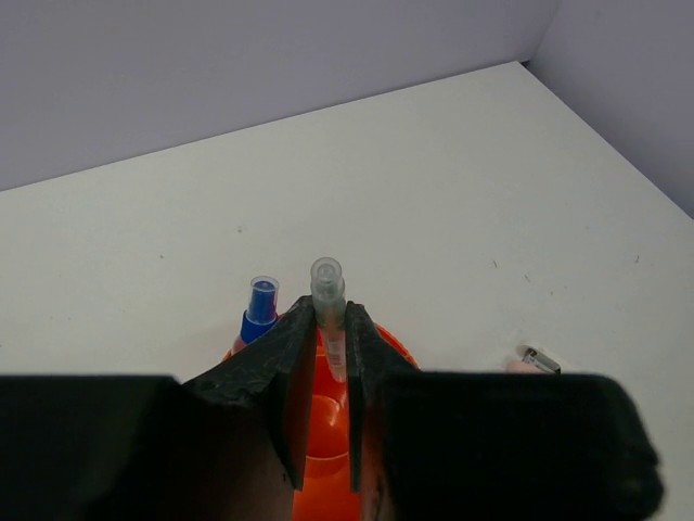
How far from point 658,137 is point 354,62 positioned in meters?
0.430

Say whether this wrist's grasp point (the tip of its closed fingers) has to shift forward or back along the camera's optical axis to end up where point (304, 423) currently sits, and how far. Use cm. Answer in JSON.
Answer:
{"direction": "back", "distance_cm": 3.3}

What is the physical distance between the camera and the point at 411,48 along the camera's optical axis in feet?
1.844

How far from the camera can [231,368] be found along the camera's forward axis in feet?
0.282

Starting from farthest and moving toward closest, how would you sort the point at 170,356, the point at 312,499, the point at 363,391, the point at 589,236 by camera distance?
the point at 589,236, the point at 170,356, the point at 312,499, the point at 363,391

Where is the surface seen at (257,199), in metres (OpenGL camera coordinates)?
(-0.100, 0.073, -0.477)

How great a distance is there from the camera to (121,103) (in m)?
0.433

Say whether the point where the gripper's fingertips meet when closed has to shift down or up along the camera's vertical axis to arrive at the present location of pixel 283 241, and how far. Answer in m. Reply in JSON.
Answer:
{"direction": "up", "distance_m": 0.041}

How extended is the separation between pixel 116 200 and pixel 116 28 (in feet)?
0.548

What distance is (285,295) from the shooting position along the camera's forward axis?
0.417 m

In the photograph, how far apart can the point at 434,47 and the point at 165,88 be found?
1.175 ft

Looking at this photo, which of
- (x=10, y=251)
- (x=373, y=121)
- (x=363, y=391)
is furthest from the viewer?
(x=373, y=121)

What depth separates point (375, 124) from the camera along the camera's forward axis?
0.566 metres

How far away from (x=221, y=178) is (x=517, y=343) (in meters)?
0.364

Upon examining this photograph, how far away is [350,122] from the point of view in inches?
22.13

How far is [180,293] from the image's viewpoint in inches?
15.95

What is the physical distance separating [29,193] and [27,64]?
0.141m

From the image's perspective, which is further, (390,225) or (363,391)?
(390,225)

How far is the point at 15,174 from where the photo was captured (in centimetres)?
43.8

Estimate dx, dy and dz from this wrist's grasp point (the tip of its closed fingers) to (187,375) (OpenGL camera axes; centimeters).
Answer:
(-13.2, -7.9, -21.6)

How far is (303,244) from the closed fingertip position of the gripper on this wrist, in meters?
0.306

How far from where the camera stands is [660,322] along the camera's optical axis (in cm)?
44.9

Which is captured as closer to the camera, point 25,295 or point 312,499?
point 312,499

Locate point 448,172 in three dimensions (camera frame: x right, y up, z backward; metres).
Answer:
(0.127, 0.116, -0.533)

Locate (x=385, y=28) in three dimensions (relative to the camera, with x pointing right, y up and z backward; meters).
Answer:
(0.047, 0.288, -0.516)

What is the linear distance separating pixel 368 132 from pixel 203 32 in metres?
0.227
